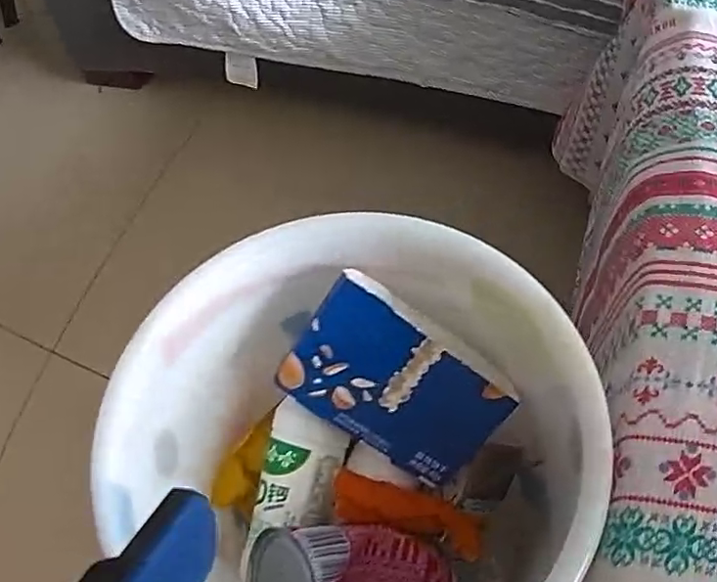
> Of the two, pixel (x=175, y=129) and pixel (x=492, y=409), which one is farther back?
pixel (x=175, y=129)
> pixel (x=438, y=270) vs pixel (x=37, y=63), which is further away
pixel (x=37, y=63)
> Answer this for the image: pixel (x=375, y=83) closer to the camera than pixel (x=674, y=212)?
no
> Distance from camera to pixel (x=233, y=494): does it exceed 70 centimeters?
no
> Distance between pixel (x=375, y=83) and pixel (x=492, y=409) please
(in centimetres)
45.0 centimeters
